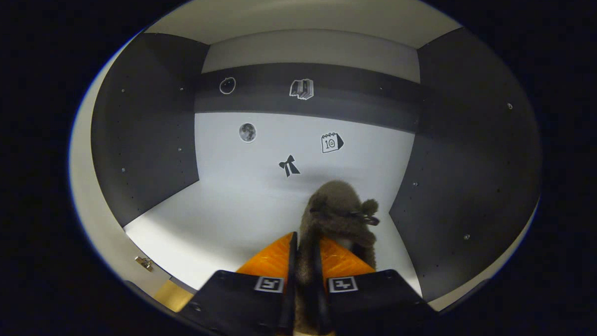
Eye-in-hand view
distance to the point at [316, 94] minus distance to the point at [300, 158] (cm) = -5.0
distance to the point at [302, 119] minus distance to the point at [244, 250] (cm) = 7.9
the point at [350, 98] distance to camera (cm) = 23.9
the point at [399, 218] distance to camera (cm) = 24.7
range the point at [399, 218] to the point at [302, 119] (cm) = 28.2
